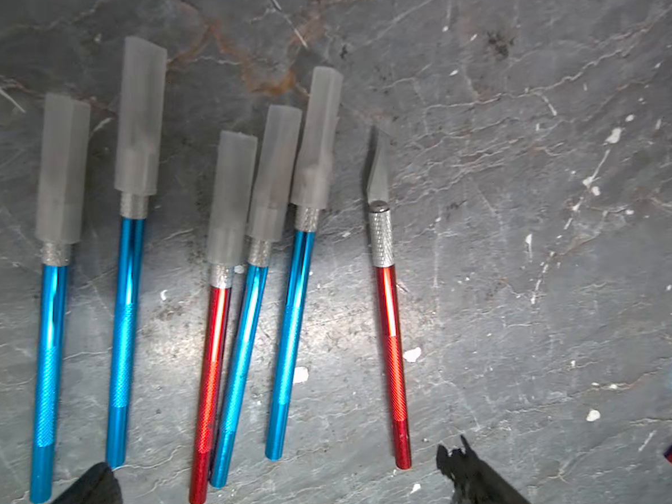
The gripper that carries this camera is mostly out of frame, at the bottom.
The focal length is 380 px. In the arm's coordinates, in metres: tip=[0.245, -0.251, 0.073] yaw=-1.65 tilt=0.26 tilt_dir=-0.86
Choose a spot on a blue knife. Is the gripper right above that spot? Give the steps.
Blue knife: pixel (290, 331)
Spot straight below the gripper: (261, 363)
Offset right in the image ≈ 0.011 m
Offset up in the image ≈ 0.015 m
Image right, in the arm's axes = (cos(yaw), sin(yaw)) = (cos(-1.65), sin(-1.65)) = (-0.079, -0.997)
Image up, in the arm's axes = (-sin(yaw), cos(yaw)) = (0.997, -0.079)
Move = offset right × image right + offset up × image up = 0.011 × (-0.079, -0.997) + 0.015 × (0.997, -0.079) = (0.014, -0.012) m
New position = tip + move = (0.245, -0.251) + (0.014, -0.012) = (0.259, -0.263) m
Length of the move = √(0.014² + (-0.012)²) = 0.018 m
Lined up (within 0.02 m)? 0.018 < 0.02, so yes
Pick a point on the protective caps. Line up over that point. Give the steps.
Protective caps: pixel (139, 118)
Spot straight below the gripper: (261, 363)
Offset right in the image ≈ -0.035 m
Offset up in the image ≈ 0.085 m
Image right, in the arm's axes = (cos(yaw), sin(yaw)) = (cos(-1.65), sin(-1.65)) = (-0.079, -0.997)
Image up, in the arm's axes = (-sin(yaw), cos(yaw)) = (0.997, -0.079)
Move = offset right × image right + offset up × image up = -0.035 × (-0.079, -0.997) + 0.085 × (0.997, -0.079) = (0.088, 0.028) m
New position = tip + move = (0.245, -0.251) + (0.088, 0.028) = (0.333, -0.223) m
Length of the move = √(0.088² + 0.028²) = 0.092 m
Already lined up (within 0.02 m)? 0.092 ≥ 0.02, so no
